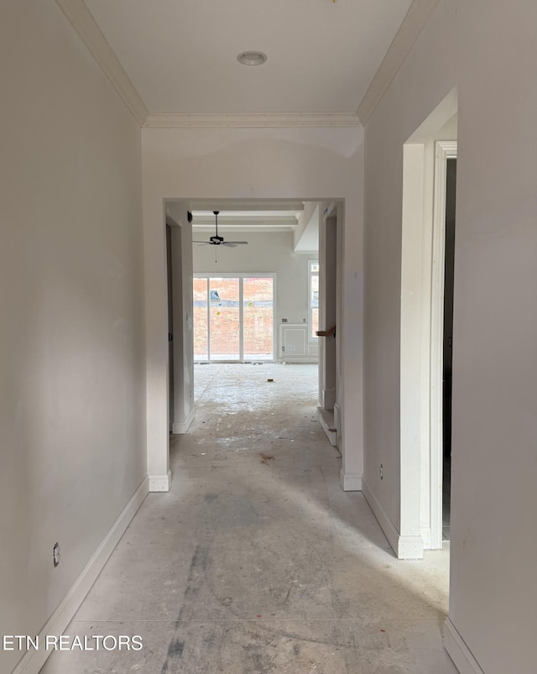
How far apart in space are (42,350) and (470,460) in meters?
1.63

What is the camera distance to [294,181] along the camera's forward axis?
3.25 m

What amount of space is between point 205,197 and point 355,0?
160 centimetres

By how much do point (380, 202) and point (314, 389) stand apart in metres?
4.85

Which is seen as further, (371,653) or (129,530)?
(129,530)

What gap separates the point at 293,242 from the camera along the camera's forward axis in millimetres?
10305

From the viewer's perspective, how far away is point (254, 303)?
1060cm

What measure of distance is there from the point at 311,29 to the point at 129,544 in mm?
2905

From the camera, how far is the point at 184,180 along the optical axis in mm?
3248

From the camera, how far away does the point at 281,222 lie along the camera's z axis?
9477 millimetres

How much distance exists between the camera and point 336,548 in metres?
2.58

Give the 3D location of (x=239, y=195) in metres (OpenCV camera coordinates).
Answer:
(-0.21, -1.01, 3.25)

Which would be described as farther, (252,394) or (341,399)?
(252,394)

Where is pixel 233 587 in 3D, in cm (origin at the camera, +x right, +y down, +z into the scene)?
(-17, 122, 221)

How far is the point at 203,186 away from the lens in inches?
128

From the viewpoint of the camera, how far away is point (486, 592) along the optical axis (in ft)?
4.88

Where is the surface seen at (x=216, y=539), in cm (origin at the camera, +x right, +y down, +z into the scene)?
(-31, 120, 269)

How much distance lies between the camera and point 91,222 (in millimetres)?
2227

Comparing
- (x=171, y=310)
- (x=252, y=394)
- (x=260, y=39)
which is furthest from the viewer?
(x=252, y=394)

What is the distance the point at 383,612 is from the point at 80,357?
5.89 feet

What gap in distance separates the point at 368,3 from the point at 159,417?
9.15 feet

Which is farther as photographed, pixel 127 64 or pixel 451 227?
pixel 451 227

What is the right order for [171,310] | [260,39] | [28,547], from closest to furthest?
[28,547] < [260,39] < [171,310]
